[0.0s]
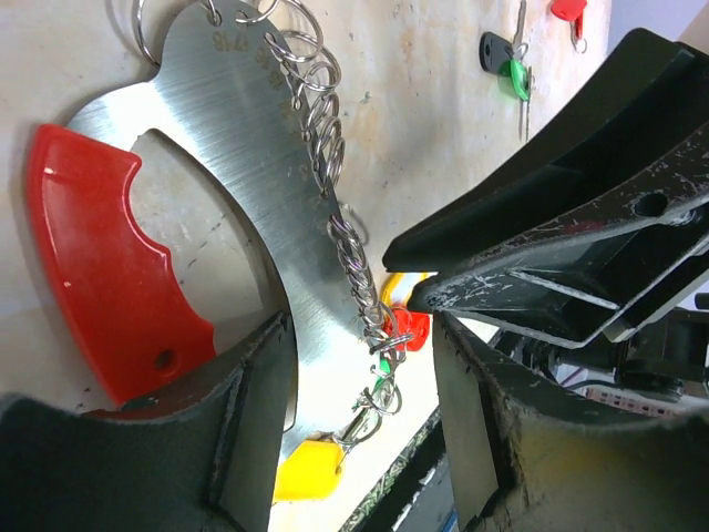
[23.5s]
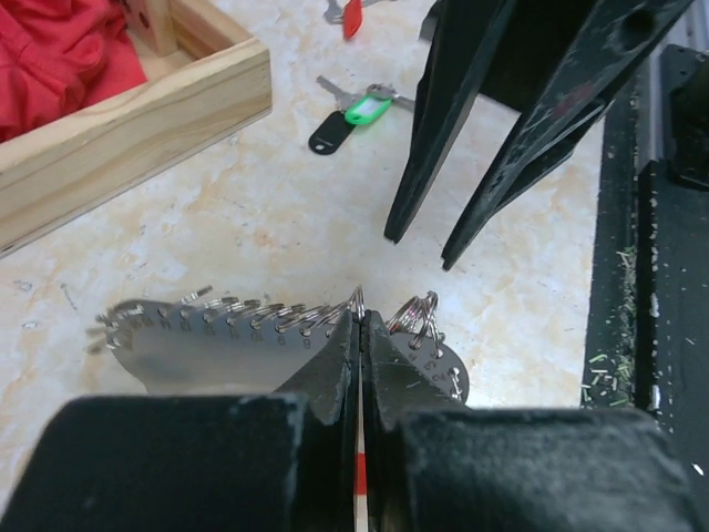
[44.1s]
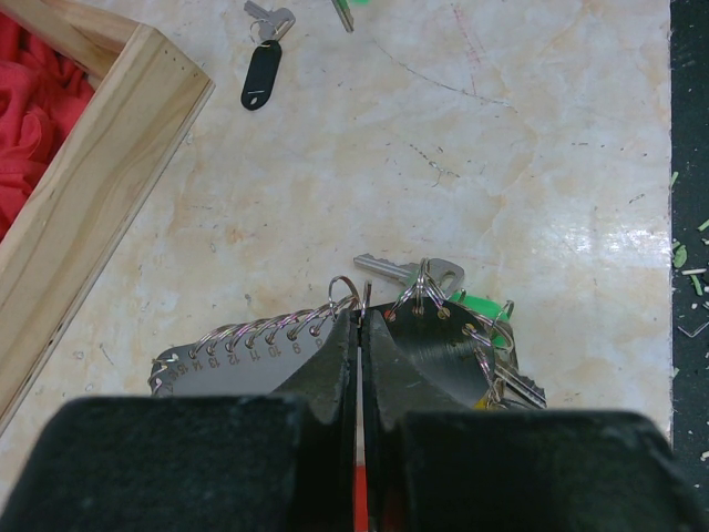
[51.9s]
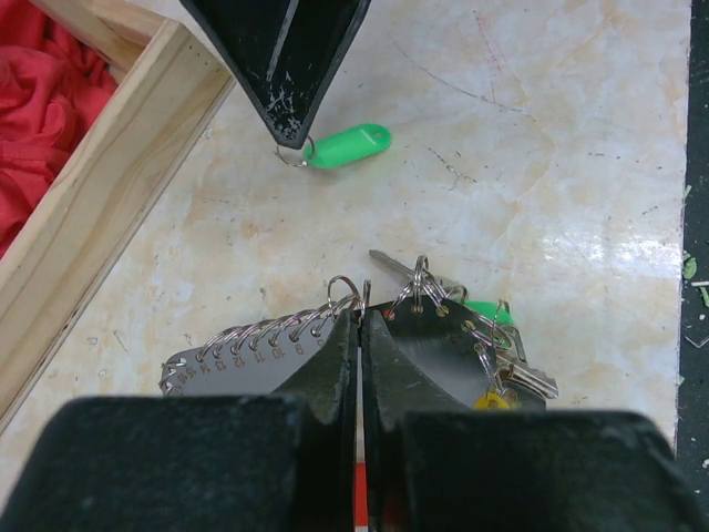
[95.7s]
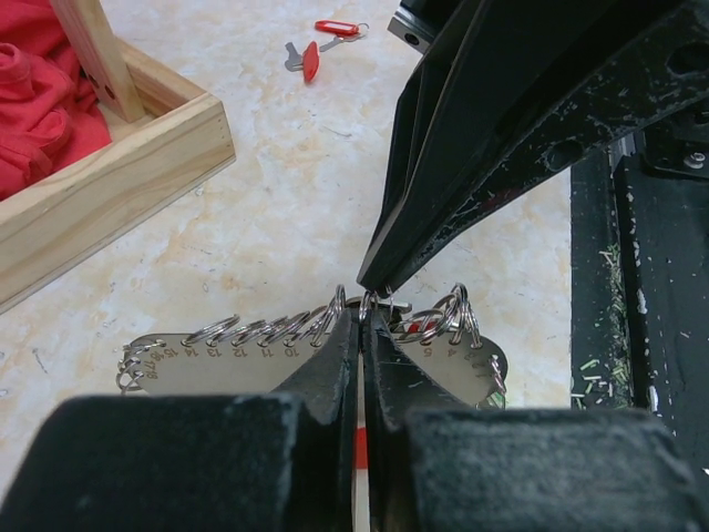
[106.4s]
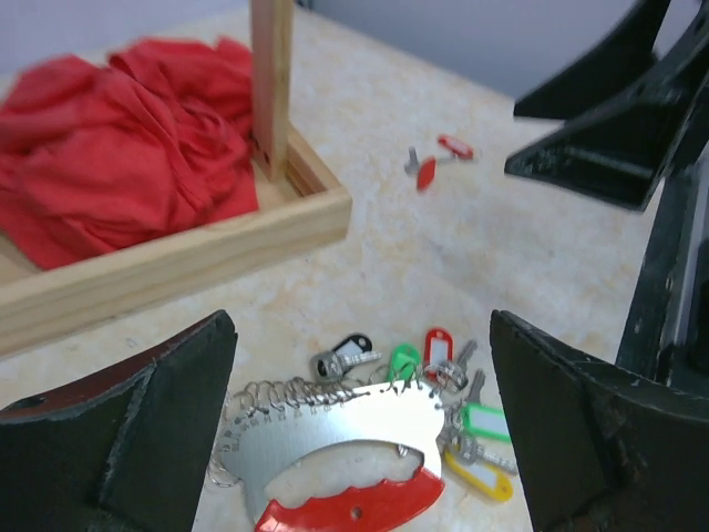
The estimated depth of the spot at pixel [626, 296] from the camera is 0.415 m.
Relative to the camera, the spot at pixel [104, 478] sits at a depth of 0.075 m.
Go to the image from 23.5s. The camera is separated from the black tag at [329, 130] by 0.321 m.
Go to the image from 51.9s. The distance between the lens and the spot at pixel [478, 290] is 0.189 m.
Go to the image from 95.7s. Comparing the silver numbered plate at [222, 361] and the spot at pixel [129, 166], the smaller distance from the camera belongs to the silver numbered plate at [222, 361].
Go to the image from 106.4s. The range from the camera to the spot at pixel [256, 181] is 0.431 m.
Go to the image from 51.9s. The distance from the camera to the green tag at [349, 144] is 0.218 m.
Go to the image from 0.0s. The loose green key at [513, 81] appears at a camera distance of 0.277 m.
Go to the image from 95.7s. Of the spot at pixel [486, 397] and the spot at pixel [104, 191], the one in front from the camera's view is the spot at pixel [486, 397].
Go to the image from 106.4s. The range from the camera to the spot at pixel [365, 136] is 0.522 m.
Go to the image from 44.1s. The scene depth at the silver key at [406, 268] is 0.197 m.
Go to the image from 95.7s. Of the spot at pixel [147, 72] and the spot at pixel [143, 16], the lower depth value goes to the spot at pixel [147, 72].
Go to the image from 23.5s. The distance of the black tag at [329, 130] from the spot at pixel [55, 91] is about 0.169 m.
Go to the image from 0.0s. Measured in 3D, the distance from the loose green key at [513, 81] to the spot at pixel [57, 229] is 0.272 m.
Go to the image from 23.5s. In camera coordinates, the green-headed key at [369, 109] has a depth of 0.334 m.
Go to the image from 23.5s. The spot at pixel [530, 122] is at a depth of 0.120 m.
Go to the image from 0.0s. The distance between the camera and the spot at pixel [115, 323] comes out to 0.101 m.
